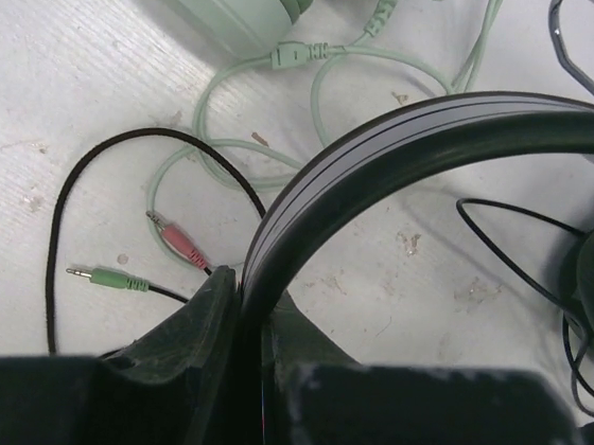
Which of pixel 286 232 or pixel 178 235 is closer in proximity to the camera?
pixel 286 232

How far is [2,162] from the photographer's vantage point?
0.244 meters

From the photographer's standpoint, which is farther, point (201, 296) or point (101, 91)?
point (101, 91)

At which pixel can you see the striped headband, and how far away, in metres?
(455, 124), 0.093 metres

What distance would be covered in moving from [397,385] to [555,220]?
1.162 feet

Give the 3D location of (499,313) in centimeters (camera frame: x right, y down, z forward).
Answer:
(14.9, 6.7, 34.9)

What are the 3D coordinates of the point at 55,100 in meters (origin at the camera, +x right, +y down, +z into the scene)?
(-0.134, -0.068, 0.244)

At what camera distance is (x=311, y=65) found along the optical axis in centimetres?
27.5

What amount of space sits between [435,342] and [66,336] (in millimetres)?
253

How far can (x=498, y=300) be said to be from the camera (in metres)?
0.346

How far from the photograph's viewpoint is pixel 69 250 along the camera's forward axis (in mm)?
264

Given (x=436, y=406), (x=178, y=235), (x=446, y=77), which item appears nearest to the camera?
(x=436, y=406)

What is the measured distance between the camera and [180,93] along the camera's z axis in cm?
26.0

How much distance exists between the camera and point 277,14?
0.629 feet

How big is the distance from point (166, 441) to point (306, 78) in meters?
0.251

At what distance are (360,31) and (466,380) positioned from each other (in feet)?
0.904

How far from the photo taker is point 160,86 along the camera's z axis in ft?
0.842

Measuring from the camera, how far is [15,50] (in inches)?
9.22
